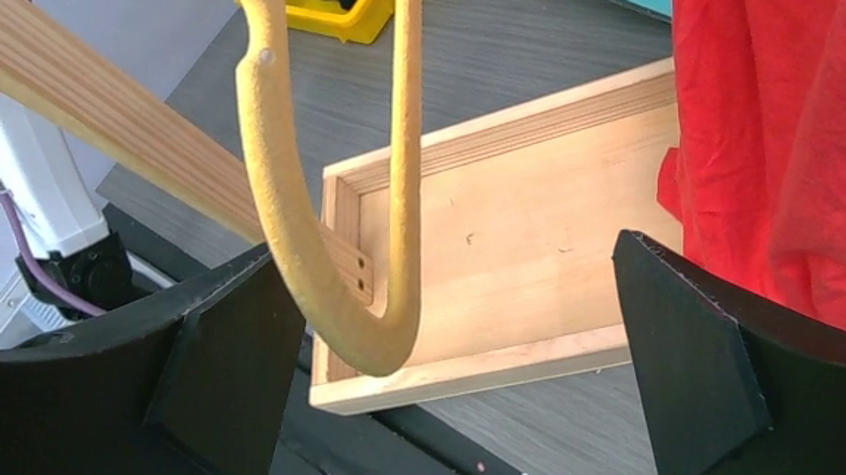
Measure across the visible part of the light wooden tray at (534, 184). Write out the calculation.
Real size ≈ 23.9 cm
Edge pixels: (471, 121), (519, 381)
Size in pixels = √((519 - 471)² + (381 - 121)²) = 264 px
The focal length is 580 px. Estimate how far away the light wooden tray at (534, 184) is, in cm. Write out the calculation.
Depth = focal length · real size / size in pixels = 580 · 23.9 / 264 = 52.5 cm
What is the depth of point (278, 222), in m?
0.091
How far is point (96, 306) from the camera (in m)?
0.529
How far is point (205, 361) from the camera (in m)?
0.091
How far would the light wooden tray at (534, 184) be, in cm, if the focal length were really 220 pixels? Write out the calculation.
Depth = focal length · real size / size in pixels = 220 · 23.9 / 264 = 19.9 cm
